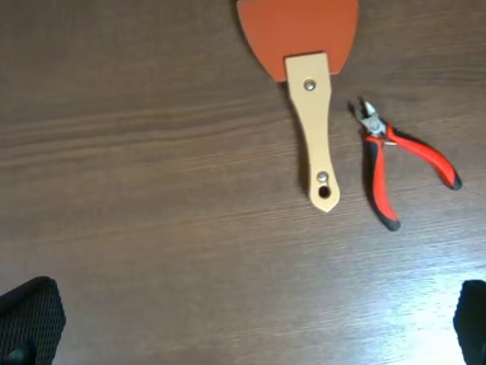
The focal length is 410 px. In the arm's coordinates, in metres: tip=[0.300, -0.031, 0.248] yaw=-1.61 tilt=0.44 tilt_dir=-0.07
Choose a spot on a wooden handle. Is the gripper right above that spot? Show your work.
Wooden handle: at (308, 73)
Where the gripper would land: (250, 190)
Gap right in the image ≈ 0.046 m
Gap up in the image ≈ 0.098 m
Image right, in the arm's axes = (cos(yaw), sin(yaw)) = (cos(-1.61), sin(-1.61)) = (-0.039, -0.999)
Image up, in the arm's axes = (-sin(yaw), cos(yaw)) = (0.999, -0.039)
Move = gap right × image right + gap up × image up = 0.046 × (-0.039, -0.999) + 0.098 × (0.999, -0.039) = (0.096, -0.050) m
New position = tip + move = (0.300, -0.031) + (0.096, -0.050) = (0.396, -0.081) m
Length of the move = √(0.096² + (-0.050)²) = 0.108 m
Lined up (within 0.02 m)? 0.108 ≥ 0.02, so no
